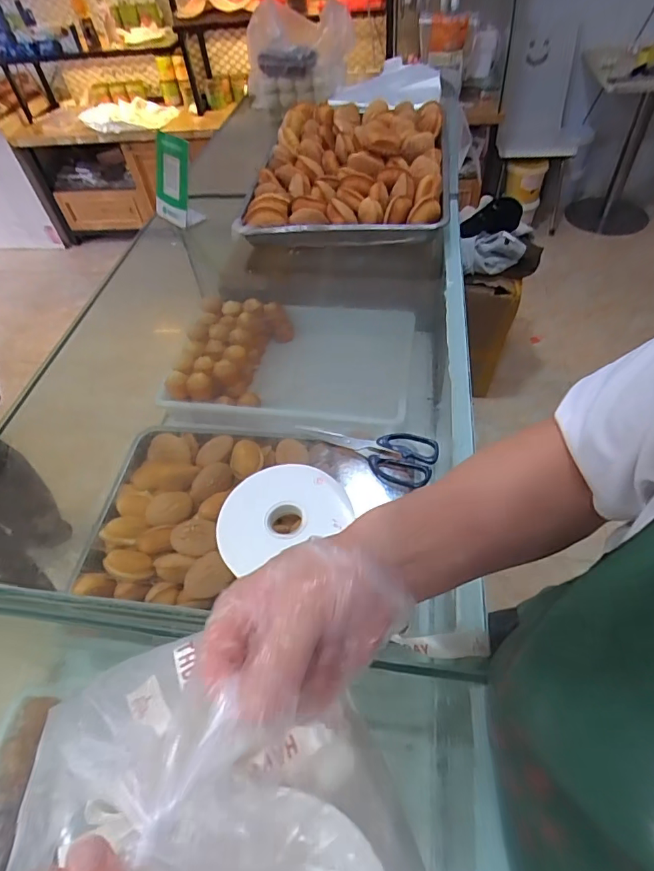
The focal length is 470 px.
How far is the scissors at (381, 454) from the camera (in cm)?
60.6
